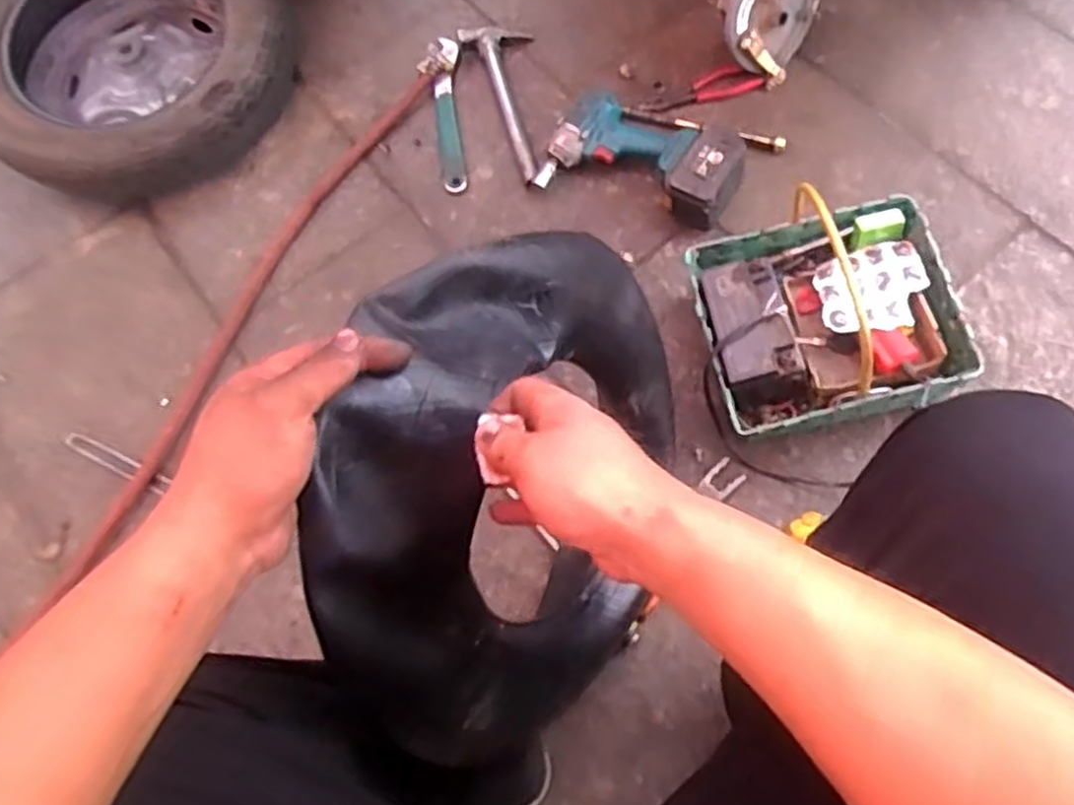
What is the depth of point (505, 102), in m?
1.124
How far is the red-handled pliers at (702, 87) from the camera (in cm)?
111.3
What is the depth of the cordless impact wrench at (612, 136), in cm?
103.9
